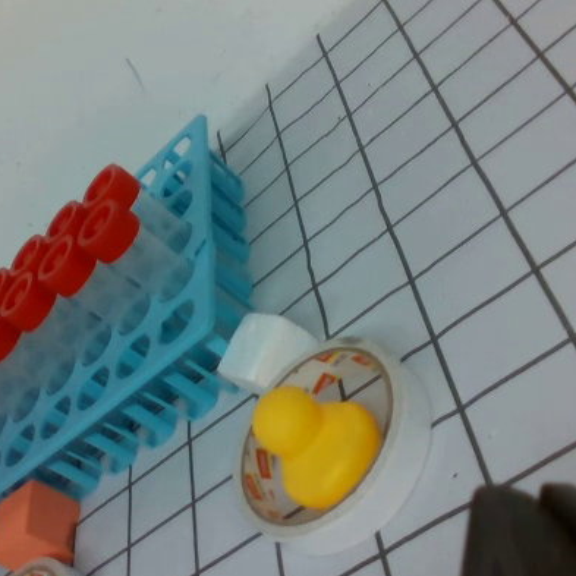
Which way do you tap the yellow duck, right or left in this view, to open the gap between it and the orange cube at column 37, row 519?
right

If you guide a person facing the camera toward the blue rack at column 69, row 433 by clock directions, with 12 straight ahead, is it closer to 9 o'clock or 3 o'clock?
3 o'clock

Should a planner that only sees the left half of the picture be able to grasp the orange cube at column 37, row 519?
yes

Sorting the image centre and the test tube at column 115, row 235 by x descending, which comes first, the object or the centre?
the centre

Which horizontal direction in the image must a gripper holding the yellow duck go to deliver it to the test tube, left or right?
left

